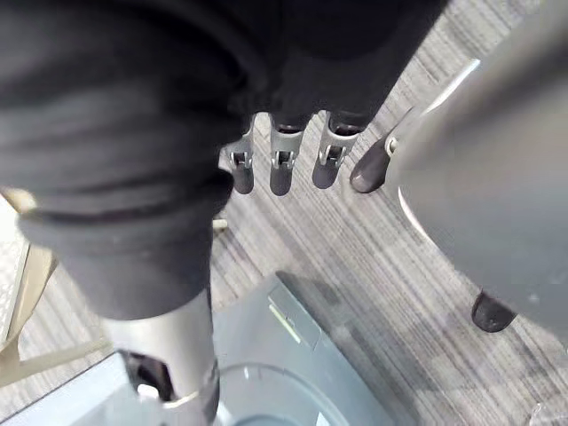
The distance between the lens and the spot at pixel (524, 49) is 114 millimetres.
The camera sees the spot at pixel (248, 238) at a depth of 694 millimetres.
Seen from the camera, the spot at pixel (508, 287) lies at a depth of 144 millimetres.
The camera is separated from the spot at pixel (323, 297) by 643 millimetres.
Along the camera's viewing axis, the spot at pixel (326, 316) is 646 millimetres out.
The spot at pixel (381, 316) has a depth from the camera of 604 millimetres.
